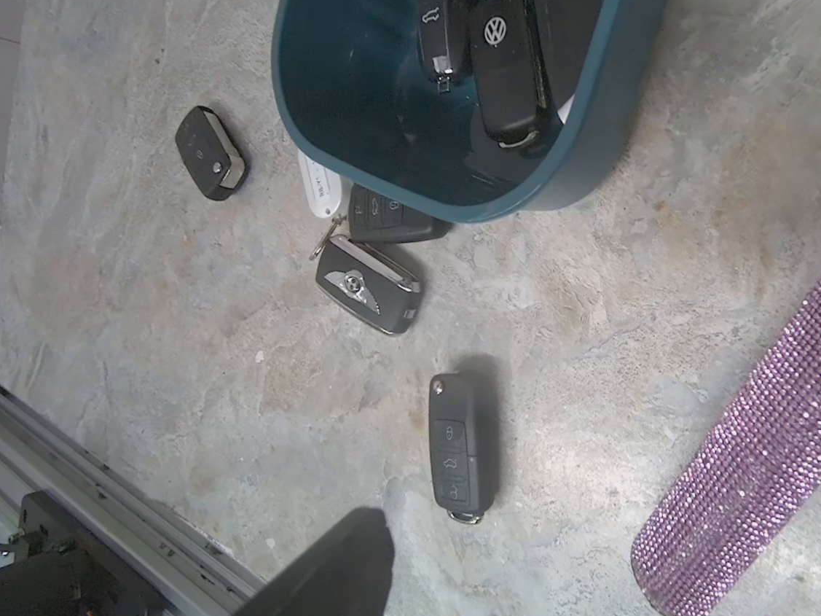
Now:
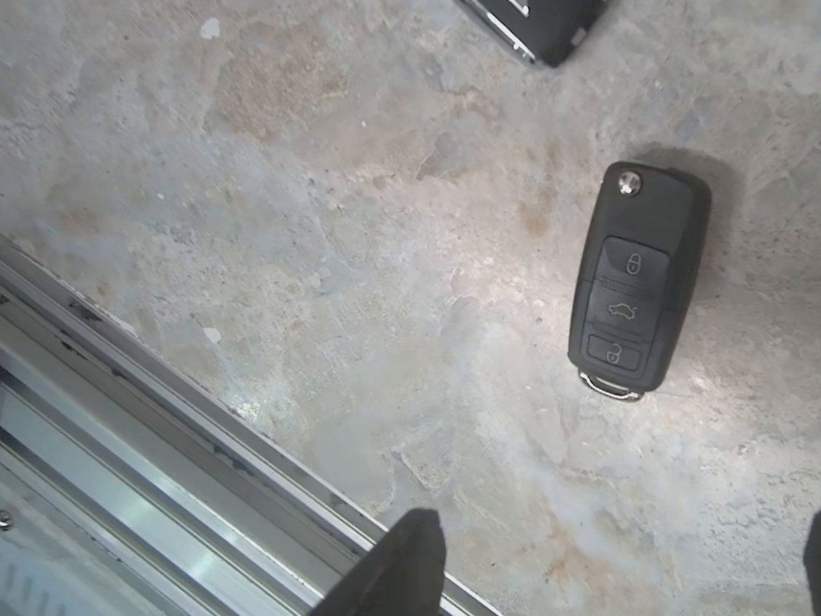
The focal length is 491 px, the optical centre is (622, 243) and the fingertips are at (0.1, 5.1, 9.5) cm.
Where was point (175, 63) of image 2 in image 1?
[245, 380]
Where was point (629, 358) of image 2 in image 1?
[460, 493]
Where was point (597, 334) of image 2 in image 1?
[442, 482]
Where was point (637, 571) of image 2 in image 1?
out of view
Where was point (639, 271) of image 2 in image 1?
[453, 437]
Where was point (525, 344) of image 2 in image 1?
[426, 501]
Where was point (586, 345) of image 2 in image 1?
[439, 490]
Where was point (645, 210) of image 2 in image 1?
[446, 400]
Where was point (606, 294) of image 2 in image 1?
[440, 455]
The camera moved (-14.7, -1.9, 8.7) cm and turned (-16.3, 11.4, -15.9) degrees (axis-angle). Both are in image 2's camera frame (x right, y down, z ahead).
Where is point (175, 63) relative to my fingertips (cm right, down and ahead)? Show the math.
Same point in image 1: (245, 380)
Lens distortion: small
Corrected for the turn = (245, 380) rotated by (16.3, -11.4, 15.9) degrees = (56, 107)
Parallax in x = 56 - 175 = -119 px
Pixels from centre = 56 - 622 = -566 px
Depth = (focal length · move right - pixels from centre · move ahead) / parallax = (491 · (-14.7) - (-566) · 8.7) / (-119) = (-7217.7 - (-4924.2)) / (-119) = -2293.5 / (-119) = 19.3 cm
Right of the camera ≈ -17.6 cm
Down from the camera ≈ -6.7 cm
Offset = (right, down, depth) - fingertips = (-17.6, -6.7, 19.3) - (0.1, 5.1, 9.5) = (-17.7, -11.8, 9.8) cm
Is that point where the fingertips would close? no
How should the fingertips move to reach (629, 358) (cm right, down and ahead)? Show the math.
Same point in image 1: (460, 493)
Lens distortion: small
Corrected for the turn = (460, 493) rotated by (16.3, -11.4, 15.9) degrees = (317, 287)
Parallax in x = 317 - 629 = -312 px
Pixels from centre = 317 - 622 = -305 px
Depth = (focal length · move right - pixels from centre · move ahead) / parallax = (491 · (-14.7) - (-305) · 8.7) / (-312) = (-7217.7 - (-2653.5)) / (-312) = -4564.2 / (-312) = 14.6 cm
Right of the camera ≈ 0.2 cm
Down from the camera ≈ 3.2 cm
Offset = (right, down, depth) - fingertips = (0.2, 3.2, 14.6) - (0.1, 5.1, 9.5) = (0.1, -1.9, 5.1) cm
Is that point where the fingertips would close? no
